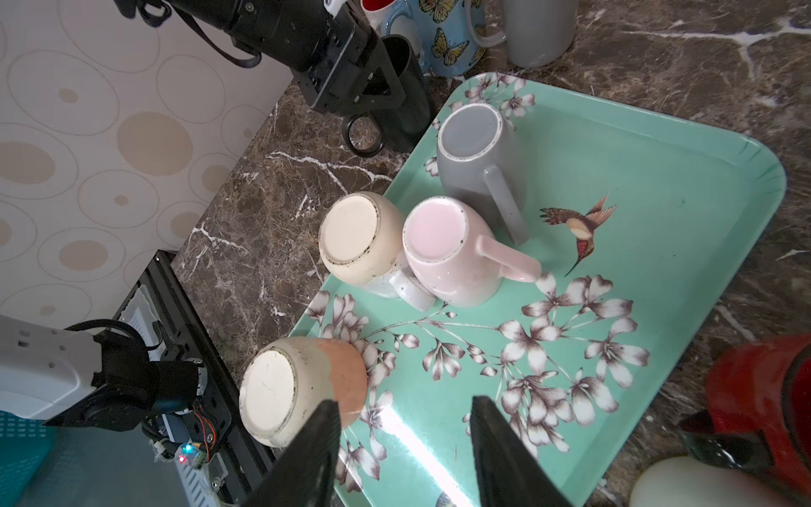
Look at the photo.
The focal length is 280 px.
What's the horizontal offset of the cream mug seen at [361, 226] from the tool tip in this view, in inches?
1.6 in to the left.
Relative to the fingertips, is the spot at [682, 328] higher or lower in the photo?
Higher.
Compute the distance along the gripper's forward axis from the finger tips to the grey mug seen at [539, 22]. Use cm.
~30.3 cm.
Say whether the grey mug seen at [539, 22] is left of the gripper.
No.
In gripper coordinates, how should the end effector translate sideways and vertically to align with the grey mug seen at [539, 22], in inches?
5.4 in to the right and 6.1 in up.
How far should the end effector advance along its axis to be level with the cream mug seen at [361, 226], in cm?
~17.6 cm.
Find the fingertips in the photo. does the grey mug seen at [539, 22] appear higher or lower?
Higher.
